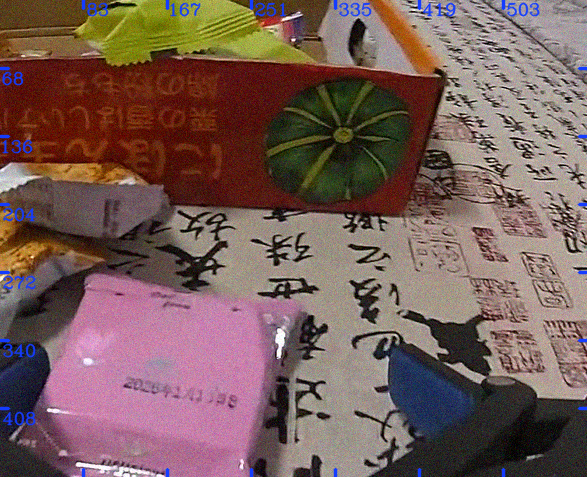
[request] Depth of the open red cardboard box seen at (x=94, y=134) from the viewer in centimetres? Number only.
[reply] 19.0
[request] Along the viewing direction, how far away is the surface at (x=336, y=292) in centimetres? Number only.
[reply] 19.3
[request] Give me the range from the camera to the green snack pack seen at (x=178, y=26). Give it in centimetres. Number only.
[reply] 17.4
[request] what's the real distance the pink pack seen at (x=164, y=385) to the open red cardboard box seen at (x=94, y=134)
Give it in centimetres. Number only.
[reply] 11.3
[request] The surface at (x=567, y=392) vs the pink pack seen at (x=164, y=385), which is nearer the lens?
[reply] pink pack seen at (x=164, y=385)
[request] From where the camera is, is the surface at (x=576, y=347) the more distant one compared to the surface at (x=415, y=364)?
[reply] Yes.
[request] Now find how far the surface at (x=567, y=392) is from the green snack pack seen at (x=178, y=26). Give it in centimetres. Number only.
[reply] 19.5
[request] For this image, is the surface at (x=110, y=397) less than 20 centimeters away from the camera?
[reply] Yes.
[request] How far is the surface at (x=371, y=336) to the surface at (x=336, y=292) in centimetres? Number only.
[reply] 2.3
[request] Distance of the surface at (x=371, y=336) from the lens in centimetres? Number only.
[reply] 17.9
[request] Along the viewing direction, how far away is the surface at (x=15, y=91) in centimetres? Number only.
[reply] 17.1
